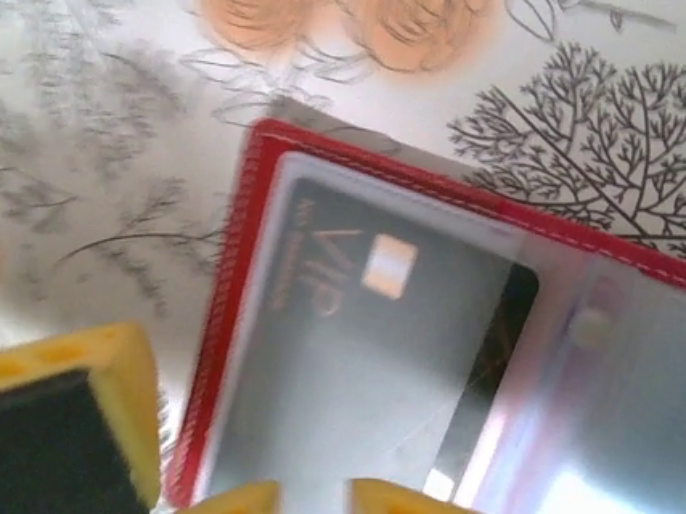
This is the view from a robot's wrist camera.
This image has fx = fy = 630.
### please estimate depth for pixel (685, 156)
[A] 10.4cm [B] 39.5cm [C] 20.2cm
A

### please estimate depth for pixel (140, 254)
[A] 33.6cm [B] 129.1cm [C] 65.8cm [D] 17.1cm
D

### please estimate depth for pixel (543, 48)
[A] 11.3cm [B] 24.6cm
A

### please estimate depth for pixel (545, 347)
[A] 11.8cm [B] 5.4cm [C] 25.6cm [D] 55.8cm
A

### please estimate depth for pixel (140, 82)
[A] 30.5cm [B] 16.5cm
B

### please estimate depth for pixel (12, 148)
[A] 55.0cm [B] 33.0cm [C] 19.9cm [D] 11.9cm
C

### Camera distance of pixel (653, 140)?
[A] 4.9cm [B] 10.6cm
B

